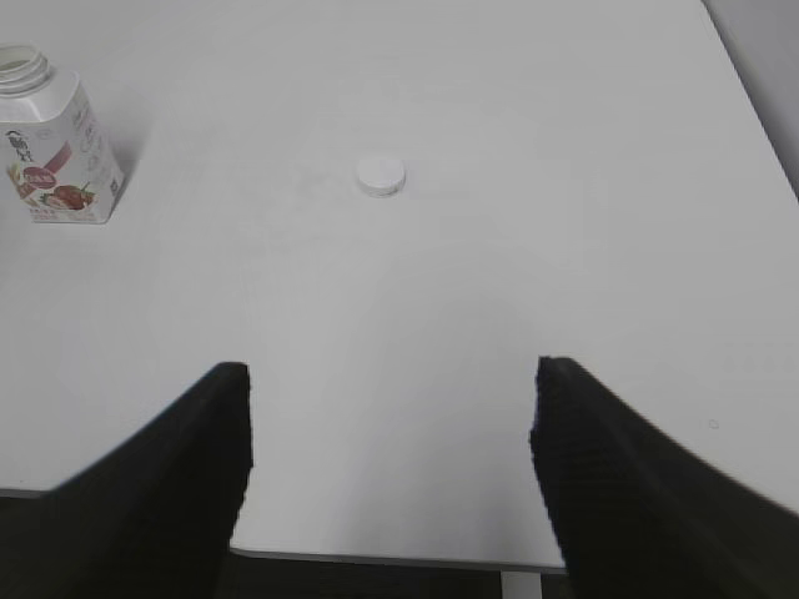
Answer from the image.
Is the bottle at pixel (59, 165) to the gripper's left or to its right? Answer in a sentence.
In this image, the bottle at pixel (59, 165) sits on the gripper's left.

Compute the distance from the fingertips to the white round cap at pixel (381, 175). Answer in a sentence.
The white round cap at pixel (381, 175) sits 38.0 cm from the gripper's fingertips.

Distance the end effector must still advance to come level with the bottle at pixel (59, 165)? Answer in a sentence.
In the gripper's forward direction, the gap from the tips to the bottle at pixel (59, 165) measures 31.2 cm.

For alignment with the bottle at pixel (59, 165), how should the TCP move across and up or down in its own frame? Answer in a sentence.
To center the bottle at pixel (59, 165) on the tool axis, the gripper moves 21.9 cm to the left and 2.9 cm down.

